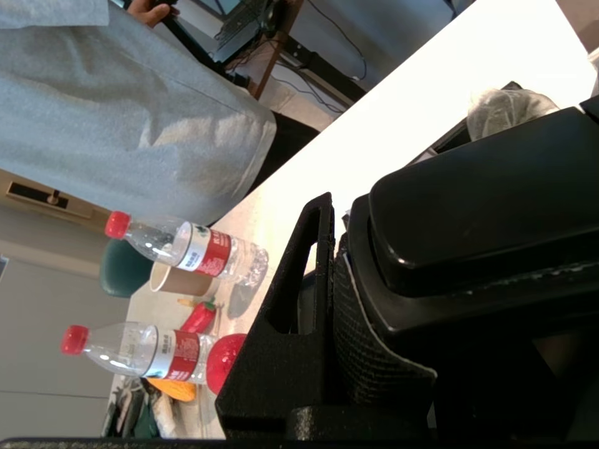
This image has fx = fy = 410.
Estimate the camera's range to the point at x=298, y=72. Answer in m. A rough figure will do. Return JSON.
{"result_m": 1.43}
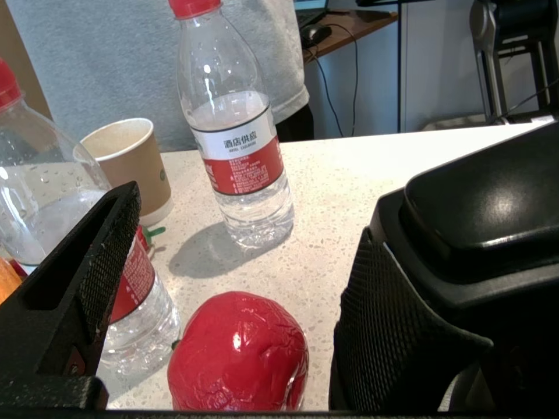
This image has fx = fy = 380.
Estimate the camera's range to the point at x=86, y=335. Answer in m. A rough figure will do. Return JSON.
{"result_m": 0.07}
